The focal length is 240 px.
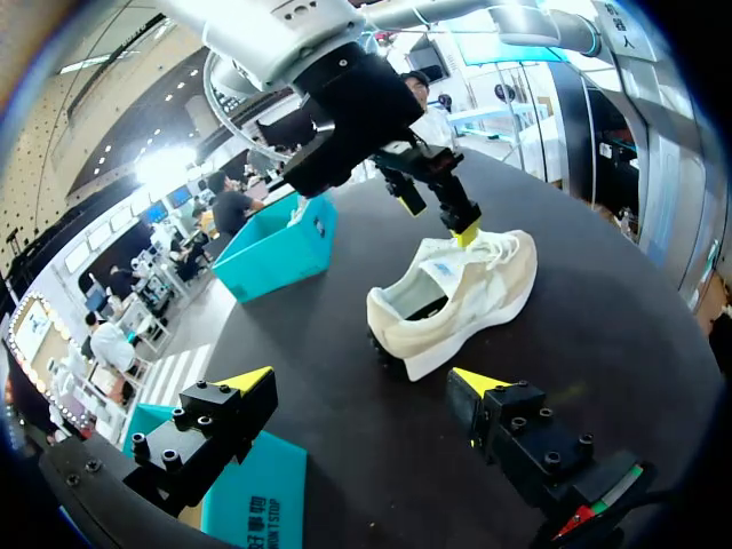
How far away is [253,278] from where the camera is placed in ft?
1.926

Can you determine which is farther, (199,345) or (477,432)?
(199,345)

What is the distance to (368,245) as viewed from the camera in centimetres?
59.0

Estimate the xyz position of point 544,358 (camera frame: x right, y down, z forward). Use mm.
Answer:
(221, 95, 222)

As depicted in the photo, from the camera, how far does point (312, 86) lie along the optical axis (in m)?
0.116

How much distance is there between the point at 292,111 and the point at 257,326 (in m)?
6.187

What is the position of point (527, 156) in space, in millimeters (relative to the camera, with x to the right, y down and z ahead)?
(1391, -1052, 1499)

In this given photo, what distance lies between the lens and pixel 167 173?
165.05 inches

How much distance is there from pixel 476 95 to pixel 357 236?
5024 mm

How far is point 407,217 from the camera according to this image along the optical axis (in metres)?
0.619

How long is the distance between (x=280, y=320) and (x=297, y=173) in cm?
41.2

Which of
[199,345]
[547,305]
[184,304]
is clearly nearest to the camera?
[547,305]

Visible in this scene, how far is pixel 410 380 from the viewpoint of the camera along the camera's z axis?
289 mm

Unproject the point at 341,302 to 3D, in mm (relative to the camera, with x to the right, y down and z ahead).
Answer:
(-43, 43, 466)

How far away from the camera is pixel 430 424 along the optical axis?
23.3 centimetres

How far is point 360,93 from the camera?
12.2cm

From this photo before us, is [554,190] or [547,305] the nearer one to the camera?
[547,305]

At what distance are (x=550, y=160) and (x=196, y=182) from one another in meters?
6.919

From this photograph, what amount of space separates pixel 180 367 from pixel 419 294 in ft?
9.567

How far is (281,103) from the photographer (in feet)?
15.602

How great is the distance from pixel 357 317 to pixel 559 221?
18.19 inches

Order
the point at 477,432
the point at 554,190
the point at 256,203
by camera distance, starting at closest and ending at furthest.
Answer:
the point at 477,432 → the point at 554,190 → the point at 256,203

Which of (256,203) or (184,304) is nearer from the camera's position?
(256,203)
